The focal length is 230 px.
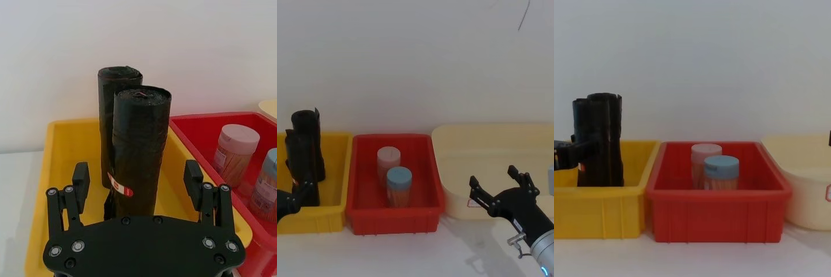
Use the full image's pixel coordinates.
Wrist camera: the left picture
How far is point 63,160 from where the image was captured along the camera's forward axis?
1.234 ft

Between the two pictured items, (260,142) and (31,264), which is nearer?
(31,264)

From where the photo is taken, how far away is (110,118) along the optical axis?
0.845 ft

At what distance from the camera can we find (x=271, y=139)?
0.40 m

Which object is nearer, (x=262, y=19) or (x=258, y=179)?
(x=258, y=179)

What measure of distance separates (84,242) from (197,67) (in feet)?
1.17

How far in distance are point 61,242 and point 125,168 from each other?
0.11 meters

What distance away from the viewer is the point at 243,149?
31.4 cm

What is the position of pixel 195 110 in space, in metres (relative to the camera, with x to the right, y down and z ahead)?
(0.108, -0.053, 0.437)

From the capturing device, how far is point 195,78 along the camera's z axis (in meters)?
0.40

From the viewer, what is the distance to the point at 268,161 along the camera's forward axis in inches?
10.86

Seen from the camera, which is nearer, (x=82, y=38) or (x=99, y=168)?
(x=82, y=38)

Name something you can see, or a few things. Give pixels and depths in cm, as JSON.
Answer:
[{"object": "bag", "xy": [139, 138], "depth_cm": 18.9}]

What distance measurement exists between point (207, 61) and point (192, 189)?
0.980 ft

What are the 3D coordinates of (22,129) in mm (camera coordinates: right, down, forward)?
(-206, -17, 393)

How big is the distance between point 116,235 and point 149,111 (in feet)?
0.32

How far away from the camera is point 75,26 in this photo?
0.32m

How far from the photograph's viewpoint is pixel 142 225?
0.12 m
